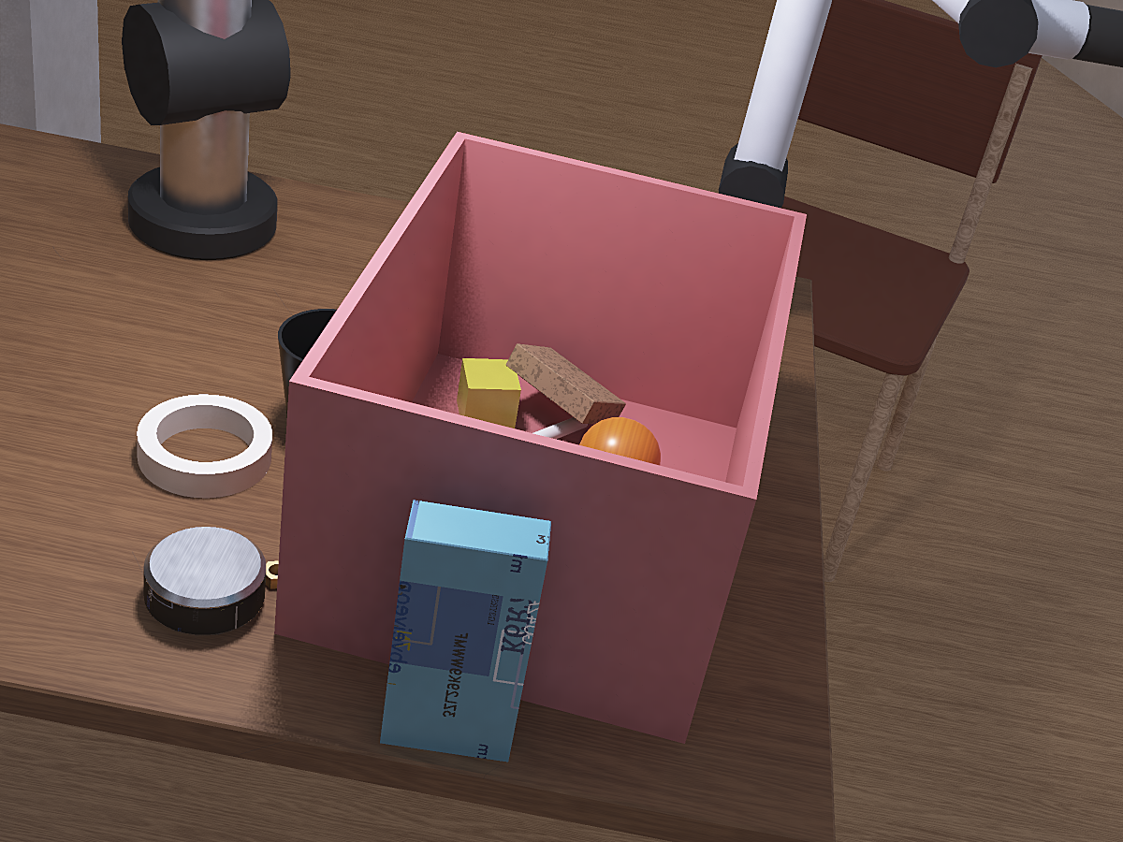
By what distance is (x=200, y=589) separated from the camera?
3.464 feet

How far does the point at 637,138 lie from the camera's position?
3937 millimetres

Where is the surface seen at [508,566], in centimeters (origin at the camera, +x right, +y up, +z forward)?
(-3.2, -8.8, 91.8)

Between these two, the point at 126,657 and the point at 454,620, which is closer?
the point at 454,620

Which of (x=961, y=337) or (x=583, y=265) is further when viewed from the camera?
(x=961, y=337)

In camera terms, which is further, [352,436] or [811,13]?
[811,13]

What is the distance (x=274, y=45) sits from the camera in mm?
1400

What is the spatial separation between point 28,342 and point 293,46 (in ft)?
9.60

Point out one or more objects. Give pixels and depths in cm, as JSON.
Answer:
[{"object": "box", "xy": [463, 629], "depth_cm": 95.0}, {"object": "block", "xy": [488, 391], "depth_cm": 128.4}]

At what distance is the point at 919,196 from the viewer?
3.91 metres

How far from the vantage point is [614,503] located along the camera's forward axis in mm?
954

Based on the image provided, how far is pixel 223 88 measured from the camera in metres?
1.39

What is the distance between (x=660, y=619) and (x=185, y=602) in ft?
1.07

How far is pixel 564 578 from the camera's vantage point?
3.268 ft

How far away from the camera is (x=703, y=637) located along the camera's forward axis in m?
1.00

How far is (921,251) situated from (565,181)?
1517 mm

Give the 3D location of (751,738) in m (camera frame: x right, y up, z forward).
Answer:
(0.133, -0.224, 1.070)

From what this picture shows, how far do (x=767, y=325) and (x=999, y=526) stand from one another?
1.73m
